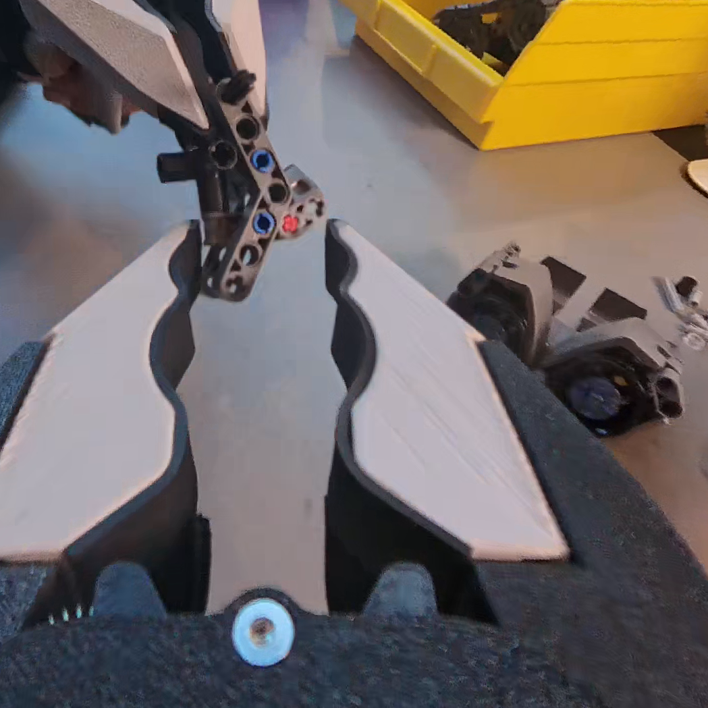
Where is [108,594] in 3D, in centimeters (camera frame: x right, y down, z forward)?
(-2.7, 2.5, 5.8)

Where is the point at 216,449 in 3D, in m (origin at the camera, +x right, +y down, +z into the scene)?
(-0.051, 0.032, 0.195)

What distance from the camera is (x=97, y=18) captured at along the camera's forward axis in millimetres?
110

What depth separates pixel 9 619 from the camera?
0.055 meters

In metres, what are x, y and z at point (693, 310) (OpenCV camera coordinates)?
(0.169, -0.028, 0.313)

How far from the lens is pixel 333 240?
13.0 centimetres

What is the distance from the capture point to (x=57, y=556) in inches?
2.40

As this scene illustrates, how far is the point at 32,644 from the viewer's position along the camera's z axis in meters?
0.050

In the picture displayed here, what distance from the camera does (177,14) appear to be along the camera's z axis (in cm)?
13.1

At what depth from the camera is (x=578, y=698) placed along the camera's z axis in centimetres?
5.6

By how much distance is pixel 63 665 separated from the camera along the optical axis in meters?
0.050

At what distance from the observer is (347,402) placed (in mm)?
94
